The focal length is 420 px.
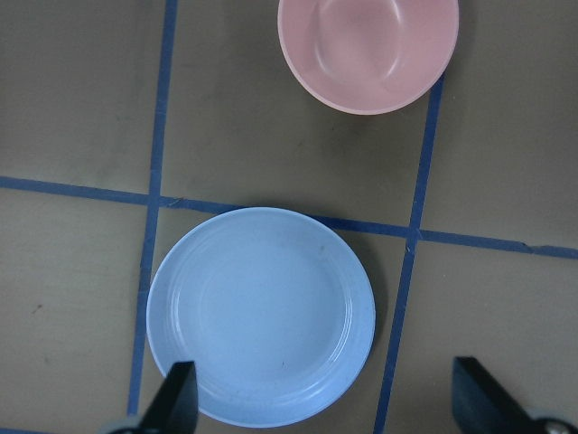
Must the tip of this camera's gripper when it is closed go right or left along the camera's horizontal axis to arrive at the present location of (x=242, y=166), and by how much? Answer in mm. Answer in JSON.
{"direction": "left", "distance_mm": 55}

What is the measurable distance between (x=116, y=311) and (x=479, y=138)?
1.204 feet

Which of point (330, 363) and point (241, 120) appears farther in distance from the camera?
point (330, 363)

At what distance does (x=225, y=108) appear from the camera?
0.369 m

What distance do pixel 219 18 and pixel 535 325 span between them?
404mm

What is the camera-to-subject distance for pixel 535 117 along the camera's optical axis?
0.376 m

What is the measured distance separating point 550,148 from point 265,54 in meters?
0.269

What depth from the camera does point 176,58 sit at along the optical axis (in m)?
0.362

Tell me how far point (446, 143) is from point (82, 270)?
0.349 metres

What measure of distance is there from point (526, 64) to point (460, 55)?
2.36 inches

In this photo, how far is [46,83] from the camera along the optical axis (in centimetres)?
36.2

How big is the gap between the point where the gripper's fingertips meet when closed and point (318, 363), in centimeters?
25.0

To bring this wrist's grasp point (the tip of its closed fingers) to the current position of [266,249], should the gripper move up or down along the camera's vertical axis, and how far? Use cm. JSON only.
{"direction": "up", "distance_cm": 2.9}

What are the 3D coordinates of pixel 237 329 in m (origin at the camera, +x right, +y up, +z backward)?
(-0.049, -0.104, -0.390)

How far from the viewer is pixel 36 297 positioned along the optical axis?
1.263 ft

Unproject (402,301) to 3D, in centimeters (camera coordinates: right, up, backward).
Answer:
(10.5, -7.9, -39.5)

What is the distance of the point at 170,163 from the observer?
0.374 meters

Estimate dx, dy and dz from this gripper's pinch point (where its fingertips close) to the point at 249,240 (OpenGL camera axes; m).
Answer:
(-0.049, 0.036, -0.217)

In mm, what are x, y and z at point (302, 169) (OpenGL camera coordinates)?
(10, 43, -378)

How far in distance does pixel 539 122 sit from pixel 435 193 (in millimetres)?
112

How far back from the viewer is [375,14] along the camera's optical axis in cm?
35.4

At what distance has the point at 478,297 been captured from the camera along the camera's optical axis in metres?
0.395

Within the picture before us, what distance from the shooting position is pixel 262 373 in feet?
1.302
